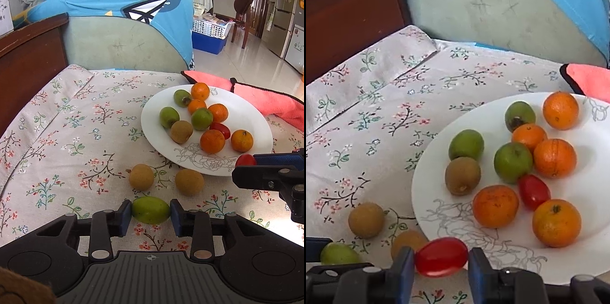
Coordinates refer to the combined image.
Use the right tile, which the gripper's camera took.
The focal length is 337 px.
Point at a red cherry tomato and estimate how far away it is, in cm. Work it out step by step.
Pixel: (441, 256)
Endpoints: (436, 239), (446, 276)
Apparent span = √((446 − 436)² + (276 − 239)²) = 38 px
Real span ≈ 1.7 cm
Depth = focal length × real span ÷ apparent span = 337 × 1.7 ÷ 38 = 15.1 cm
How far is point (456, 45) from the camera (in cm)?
46.7
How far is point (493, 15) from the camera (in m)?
0.417
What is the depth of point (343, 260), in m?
0.220
